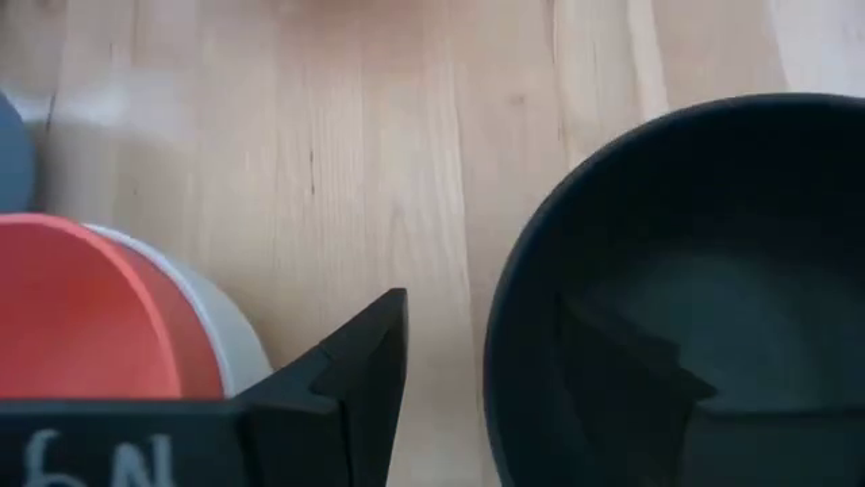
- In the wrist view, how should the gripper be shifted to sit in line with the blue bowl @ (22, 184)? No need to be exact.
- 8 inches left and 0 inches up.
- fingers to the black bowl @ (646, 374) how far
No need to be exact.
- 2 inches.
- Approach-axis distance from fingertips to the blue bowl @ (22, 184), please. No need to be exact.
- 5 inches.
